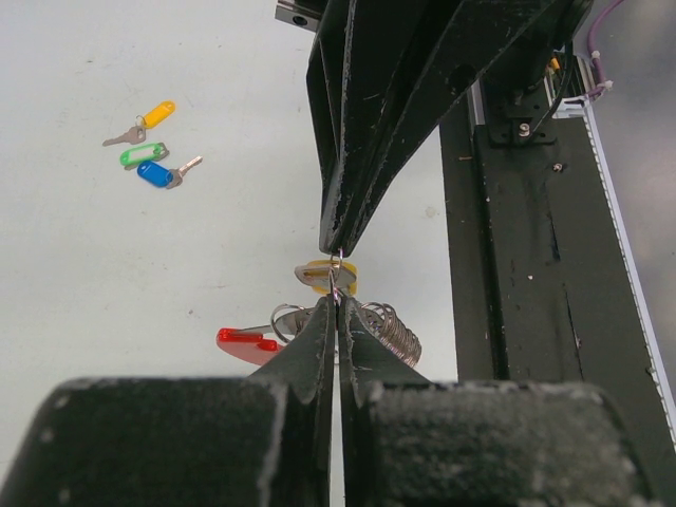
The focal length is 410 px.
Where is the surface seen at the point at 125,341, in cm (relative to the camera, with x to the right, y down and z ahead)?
(-20.6, 8.1, 39.0)

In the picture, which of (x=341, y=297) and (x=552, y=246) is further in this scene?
(x=552, y=246)

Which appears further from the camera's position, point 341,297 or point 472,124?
point 472,124

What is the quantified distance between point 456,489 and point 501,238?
0.403 meters

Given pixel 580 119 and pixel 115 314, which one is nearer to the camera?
pixel 115 314

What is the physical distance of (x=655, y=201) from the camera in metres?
0.407

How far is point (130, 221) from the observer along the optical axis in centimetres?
44.8

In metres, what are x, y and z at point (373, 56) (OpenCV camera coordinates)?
(0.009, -0.058, 0.119)

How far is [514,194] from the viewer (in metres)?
0.422

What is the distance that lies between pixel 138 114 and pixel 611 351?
22.64 inches

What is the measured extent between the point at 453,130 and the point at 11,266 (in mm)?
509

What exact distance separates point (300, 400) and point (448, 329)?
0.349 metres

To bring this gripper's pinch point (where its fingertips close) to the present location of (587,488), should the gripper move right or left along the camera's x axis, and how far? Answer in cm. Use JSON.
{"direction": "right", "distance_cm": 2.0}

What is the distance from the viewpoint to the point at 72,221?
1.492 feet

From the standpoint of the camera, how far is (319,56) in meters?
0.168

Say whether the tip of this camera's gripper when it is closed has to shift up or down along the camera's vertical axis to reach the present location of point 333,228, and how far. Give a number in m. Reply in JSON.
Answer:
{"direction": "up", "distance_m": 0.028}

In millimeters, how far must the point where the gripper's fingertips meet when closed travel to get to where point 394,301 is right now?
246

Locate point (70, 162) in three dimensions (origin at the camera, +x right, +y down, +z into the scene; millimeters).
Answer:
(-326, -114, 491)

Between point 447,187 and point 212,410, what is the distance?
437mm

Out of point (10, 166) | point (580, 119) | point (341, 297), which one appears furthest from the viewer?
point (10, 166)

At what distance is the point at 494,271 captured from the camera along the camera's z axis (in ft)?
1.283

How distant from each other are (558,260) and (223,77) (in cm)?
45.2

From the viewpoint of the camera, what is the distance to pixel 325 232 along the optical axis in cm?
16.3

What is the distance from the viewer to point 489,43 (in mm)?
115

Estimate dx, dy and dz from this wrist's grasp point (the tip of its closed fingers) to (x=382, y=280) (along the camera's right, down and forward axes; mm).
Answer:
(42, 5, 249)

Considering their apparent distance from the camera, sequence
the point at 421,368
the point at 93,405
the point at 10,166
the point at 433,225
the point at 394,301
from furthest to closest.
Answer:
the point at 10,166 → the point at 433,225 → the point at 394,301 → the point at 421,368 → the point at 93,405

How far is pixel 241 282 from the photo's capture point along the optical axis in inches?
16.00
